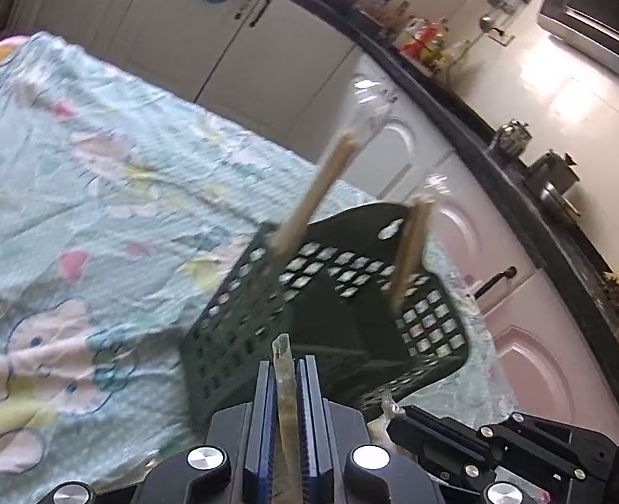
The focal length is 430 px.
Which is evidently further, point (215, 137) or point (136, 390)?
point (215, 137)

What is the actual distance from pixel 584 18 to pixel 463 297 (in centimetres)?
134.4

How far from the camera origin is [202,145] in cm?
50.0

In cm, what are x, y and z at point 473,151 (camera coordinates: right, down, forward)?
(36.7, -22.5, 89.5)

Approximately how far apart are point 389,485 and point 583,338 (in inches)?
26.50

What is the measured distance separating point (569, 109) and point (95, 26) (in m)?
1.76

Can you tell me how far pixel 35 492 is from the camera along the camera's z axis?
0.16m

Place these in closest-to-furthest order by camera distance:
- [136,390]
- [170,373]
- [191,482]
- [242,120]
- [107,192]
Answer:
[191,482] < [136,390] < [170,373] < [107,192] < [242,120]

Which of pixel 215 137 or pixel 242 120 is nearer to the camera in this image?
pixel 215 137

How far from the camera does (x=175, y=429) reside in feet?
0.81

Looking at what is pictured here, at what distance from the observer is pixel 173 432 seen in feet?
0.80

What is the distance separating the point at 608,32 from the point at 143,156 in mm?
1561

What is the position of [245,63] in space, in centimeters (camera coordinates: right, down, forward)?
(-23.5, -72.9, 153.4)

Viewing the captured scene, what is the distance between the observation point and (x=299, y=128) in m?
1.72

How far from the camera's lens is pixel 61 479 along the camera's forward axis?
6.95 inches

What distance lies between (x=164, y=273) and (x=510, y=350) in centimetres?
61.5

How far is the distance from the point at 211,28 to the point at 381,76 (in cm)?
64.2

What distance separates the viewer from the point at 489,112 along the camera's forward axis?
1644mm

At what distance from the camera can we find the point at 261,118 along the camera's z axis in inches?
67.61

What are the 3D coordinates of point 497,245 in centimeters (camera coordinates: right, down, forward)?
(36.9, -1.6, 78.9)

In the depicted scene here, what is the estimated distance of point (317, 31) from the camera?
149.2 centimetres

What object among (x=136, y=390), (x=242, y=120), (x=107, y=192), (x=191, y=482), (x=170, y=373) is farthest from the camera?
(x=242, y=120)

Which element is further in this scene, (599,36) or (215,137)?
(599,36)
